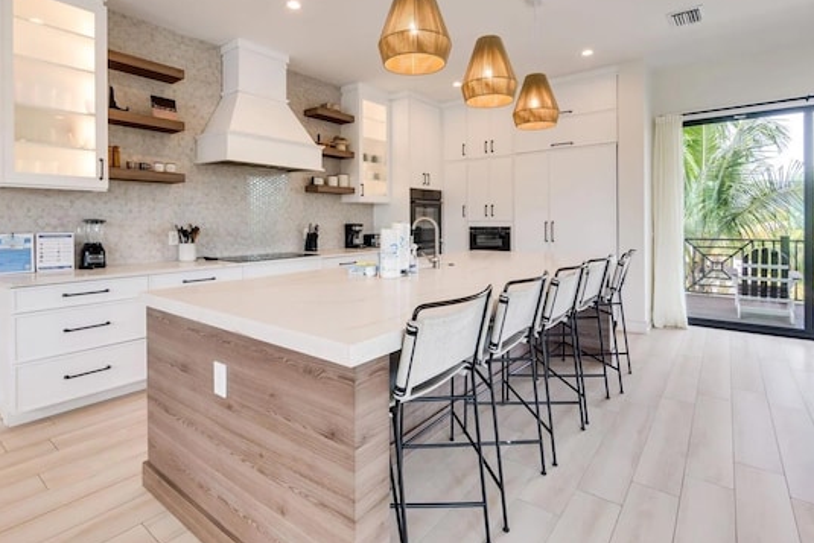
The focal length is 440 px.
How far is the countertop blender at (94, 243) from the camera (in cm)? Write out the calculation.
Endpoints: (92, 218), (92, 269)
Physical size ≈ 37.2 cm
Size in pixels = 269 - 218 = 51 px
Distance from the camera = focal length × physical size / size in pixels = 440 × 37.2 / 51 = 320.9 cm
